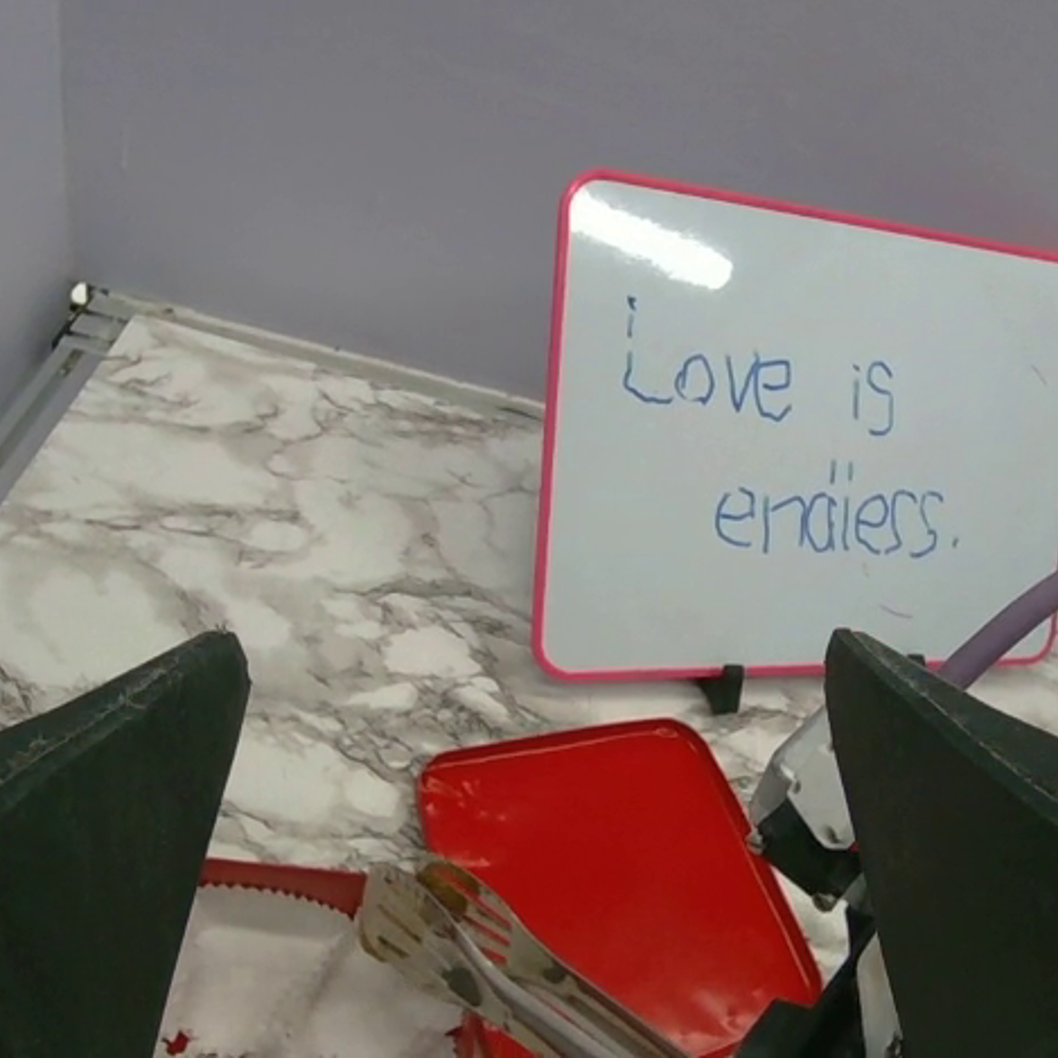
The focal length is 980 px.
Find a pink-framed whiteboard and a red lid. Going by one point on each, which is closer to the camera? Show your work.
Pink-framed whiteboard: at (820, 364), depth ≈ 62.9 cm
Red lid: at (594, 822), depth ≈ 54.3 cm
Compare the depths: 54.3 < 62.9
Closer: red lid
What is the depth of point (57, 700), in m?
0.495
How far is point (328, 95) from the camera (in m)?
0.652
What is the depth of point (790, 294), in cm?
61.6
